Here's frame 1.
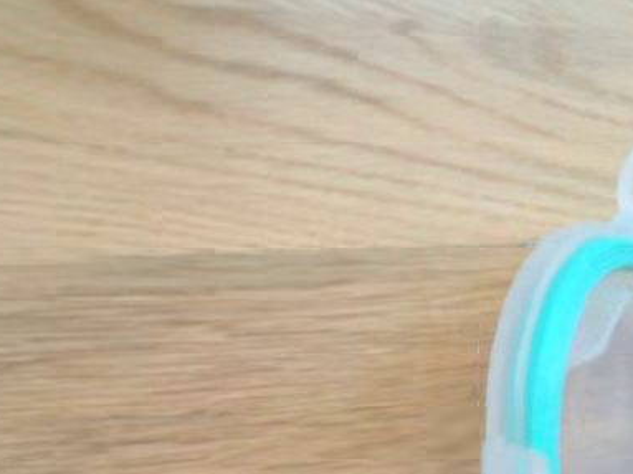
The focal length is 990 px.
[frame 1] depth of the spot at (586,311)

About 8.9 inches from the camera.

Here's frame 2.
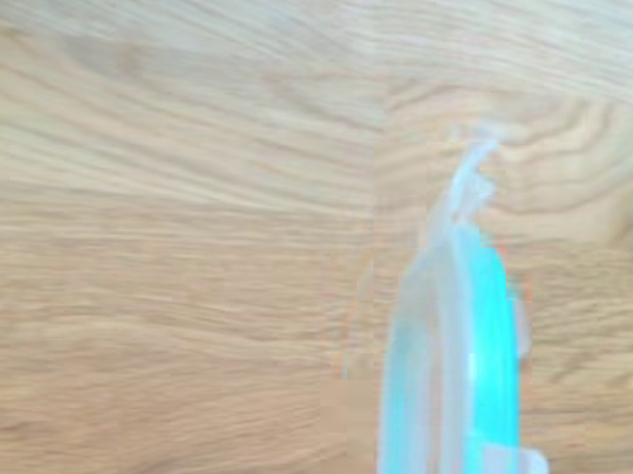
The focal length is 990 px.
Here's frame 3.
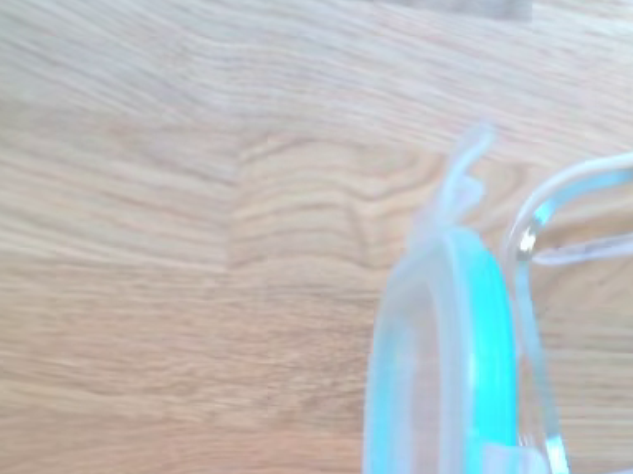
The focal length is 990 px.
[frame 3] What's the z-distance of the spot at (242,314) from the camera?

About 13.1 inches from the camera.

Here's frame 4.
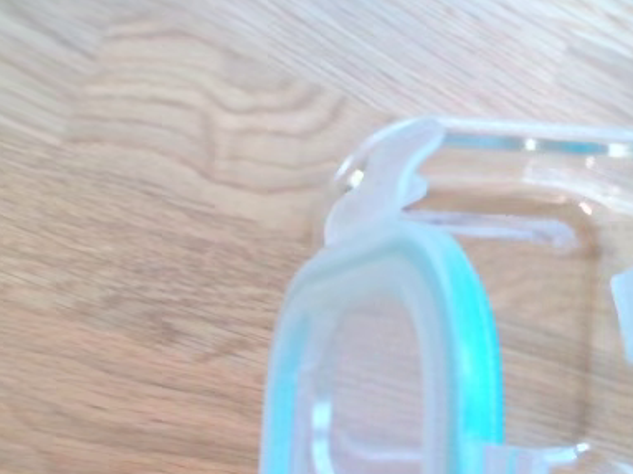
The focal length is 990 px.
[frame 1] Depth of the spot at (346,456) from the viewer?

Roughly 8.0 inches from the viewpoint.

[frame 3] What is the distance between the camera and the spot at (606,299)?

Close to 14.1 inches.

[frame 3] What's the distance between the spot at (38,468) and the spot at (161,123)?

4.7 inches

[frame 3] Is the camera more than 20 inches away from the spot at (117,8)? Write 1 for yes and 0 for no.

0

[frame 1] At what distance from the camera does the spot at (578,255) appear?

Its depth is about 8.9 inches.

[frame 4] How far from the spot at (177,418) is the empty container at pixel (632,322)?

That's roughly 6.4 inches.

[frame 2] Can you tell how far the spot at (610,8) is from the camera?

It's roughly 14.3 inches from the lens.

